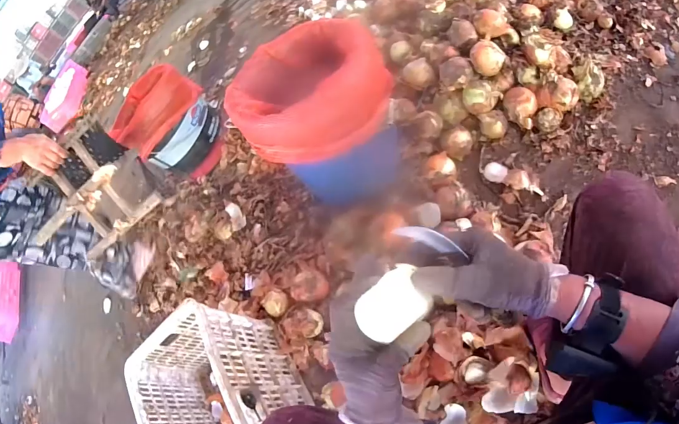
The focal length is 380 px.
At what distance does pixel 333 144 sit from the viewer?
0.721 meters

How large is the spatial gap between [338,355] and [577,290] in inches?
8.71

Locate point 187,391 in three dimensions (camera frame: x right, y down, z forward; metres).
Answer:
(-0.452, 0.511, 0.959)

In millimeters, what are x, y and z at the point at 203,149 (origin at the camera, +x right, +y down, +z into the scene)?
(-474, -218, 1262)

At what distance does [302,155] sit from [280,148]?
1.82 inches

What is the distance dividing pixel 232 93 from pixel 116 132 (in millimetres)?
627

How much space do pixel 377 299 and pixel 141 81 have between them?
1.235m

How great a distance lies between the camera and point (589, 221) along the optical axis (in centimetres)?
35.3

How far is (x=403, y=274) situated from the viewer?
329 mm

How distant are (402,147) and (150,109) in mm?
774

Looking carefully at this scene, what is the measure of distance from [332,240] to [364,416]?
65.0 cm

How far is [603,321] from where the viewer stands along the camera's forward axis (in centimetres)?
26.7

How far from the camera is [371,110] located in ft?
2.321

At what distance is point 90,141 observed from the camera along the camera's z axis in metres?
0.840

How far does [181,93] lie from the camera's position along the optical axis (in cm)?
110.4

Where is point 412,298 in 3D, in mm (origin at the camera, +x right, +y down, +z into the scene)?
(63, 75, 324)

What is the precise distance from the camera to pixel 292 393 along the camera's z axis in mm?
827

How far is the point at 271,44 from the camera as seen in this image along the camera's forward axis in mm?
821
